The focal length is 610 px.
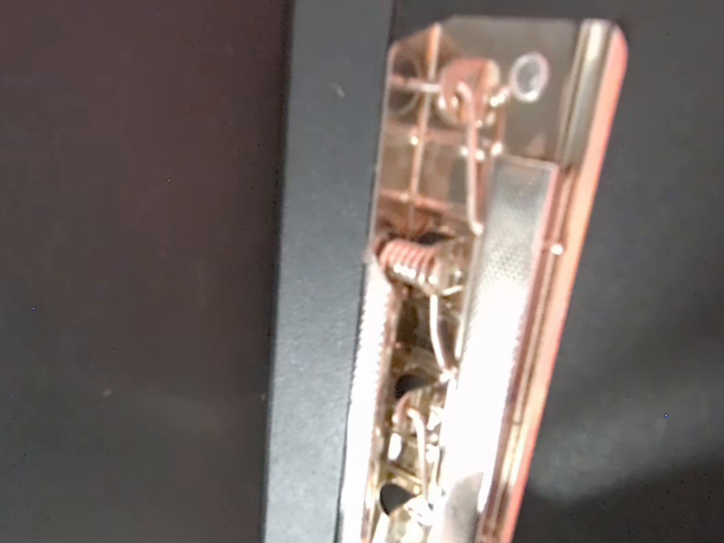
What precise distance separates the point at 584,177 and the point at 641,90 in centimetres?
1.2

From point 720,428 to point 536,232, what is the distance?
0.036 m

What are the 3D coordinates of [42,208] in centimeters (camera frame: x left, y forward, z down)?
(4.9, 9.5, -0.8)

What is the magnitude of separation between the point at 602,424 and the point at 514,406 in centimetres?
1.4

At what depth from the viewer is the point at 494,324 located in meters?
0.100

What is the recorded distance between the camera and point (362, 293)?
117mm

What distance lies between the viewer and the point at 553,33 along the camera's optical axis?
0.289 feet

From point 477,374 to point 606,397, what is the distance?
0.070 ft

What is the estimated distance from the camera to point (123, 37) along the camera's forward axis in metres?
0.096

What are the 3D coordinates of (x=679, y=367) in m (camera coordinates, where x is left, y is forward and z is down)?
(-0.043, 0.083, 0.013)

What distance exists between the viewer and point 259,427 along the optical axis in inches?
5.51

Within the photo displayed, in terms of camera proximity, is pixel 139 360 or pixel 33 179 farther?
pixel 139 360

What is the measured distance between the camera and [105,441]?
11.3cm

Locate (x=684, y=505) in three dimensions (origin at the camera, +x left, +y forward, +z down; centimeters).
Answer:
(-4.6, 8.5, 3.2)

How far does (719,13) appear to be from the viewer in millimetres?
74

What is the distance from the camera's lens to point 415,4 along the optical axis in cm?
10.2

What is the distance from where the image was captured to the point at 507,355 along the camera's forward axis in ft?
0.324

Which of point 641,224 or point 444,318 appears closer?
point 641,224

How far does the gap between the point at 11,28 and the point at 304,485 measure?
0.320ft
